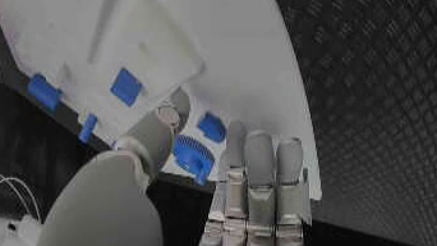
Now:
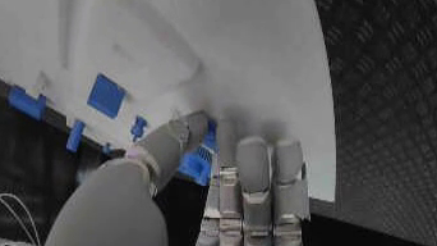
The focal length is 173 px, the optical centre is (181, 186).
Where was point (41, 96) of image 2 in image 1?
[58, 90]
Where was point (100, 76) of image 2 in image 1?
[123, 70]
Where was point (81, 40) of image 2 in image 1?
[111, 38]
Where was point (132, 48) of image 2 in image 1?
[154, 47]
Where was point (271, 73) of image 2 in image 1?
[256, 72]
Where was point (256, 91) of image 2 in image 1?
[245, 88]
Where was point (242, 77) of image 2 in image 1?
[234, 76]
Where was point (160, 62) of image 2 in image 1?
[174, 60]
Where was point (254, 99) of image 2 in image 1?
[245, 94]
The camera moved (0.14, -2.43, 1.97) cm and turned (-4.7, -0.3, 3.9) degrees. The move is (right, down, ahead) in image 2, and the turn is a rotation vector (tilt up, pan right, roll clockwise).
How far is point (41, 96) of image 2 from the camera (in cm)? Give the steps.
Same point in image 1: (58, 90)
Lens distortion: too large to triangulate
Depth by eye ≈ 21.0 cm
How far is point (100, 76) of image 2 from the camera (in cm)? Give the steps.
Same point in image 1: (123, 70)
Lens distortion: too large to triangulate
Depth by eye ≈ 9.7 cm
